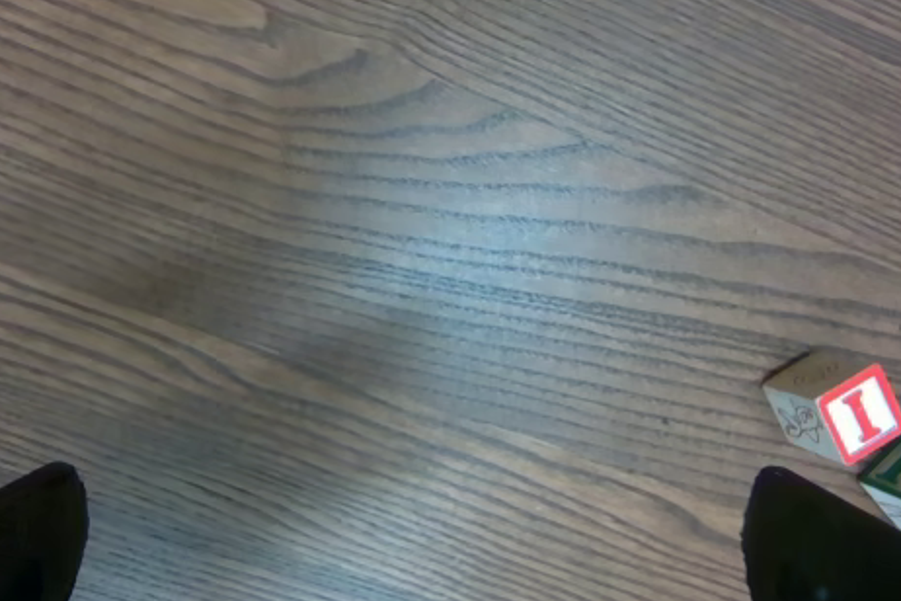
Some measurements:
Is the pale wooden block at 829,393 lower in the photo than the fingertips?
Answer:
No.
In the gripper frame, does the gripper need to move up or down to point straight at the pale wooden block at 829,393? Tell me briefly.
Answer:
Move the gripper down.
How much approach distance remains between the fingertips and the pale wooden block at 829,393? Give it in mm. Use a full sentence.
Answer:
In the gripper's forward direction, the gap from the tips to the pale wooden block at 829,393 measures 122 millimetres.
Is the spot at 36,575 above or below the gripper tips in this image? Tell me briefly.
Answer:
In the image, the spot at 36,575 is below the gripper tips.
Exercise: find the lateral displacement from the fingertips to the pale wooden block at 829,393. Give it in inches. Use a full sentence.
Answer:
In the left-right direction, the pale wooden block at 829,393 is displaced from the claw by 6.3 inches to the right.
